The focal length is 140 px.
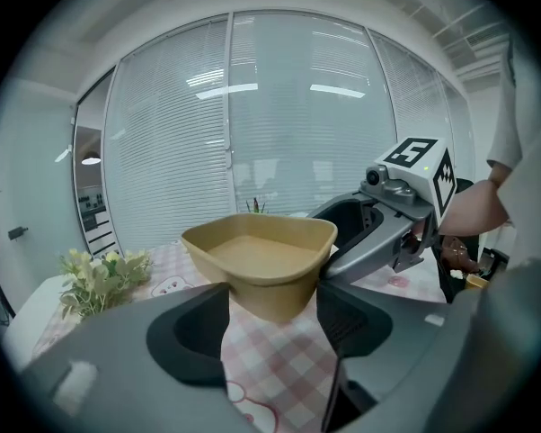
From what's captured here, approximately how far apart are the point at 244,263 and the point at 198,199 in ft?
2.419

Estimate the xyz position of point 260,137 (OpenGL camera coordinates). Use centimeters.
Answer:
(-5.7, 42.1, -66.0)

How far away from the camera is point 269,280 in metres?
0.070

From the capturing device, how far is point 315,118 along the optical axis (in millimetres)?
634

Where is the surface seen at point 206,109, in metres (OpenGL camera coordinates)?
(-0.371, 0.607, -0.615)

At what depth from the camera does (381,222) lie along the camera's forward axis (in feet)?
0.360

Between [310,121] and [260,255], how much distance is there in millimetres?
787

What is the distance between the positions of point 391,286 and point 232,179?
75.2 cm

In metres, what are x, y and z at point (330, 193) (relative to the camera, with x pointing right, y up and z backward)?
(0.348, 0.132, -0.744)

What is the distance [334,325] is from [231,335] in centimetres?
15.8

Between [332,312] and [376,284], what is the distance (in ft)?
0.739

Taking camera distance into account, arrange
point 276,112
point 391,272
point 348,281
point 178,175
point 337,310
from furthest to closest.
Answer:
1. point 178,175
2. point 276,112
3. point 391,272
4. point 348,281
5. point 337,310

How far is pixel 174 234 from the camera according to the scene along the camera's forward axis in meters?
0.793

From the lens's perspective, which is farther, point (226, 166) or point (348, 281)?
point (226, 166)

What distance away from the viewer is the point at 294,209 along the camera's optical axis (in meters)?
0.761

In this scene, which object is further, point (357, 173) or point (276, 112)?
point (357, 173)

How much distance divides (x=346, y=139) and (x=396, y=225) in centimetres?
80.0

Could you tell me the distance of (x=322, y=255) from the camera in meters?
0.088

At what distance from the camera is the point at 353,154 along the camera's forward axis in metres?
0.685

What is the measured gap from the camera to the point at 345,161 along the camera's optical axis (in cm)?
69.7

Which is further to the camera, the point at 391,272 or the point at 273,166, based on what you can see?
the point at 273,166

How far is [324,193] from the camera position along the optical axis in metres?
0.741

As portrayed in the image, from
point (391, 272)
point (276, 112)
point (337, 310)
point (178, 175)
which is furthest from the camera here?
point (178, 175)
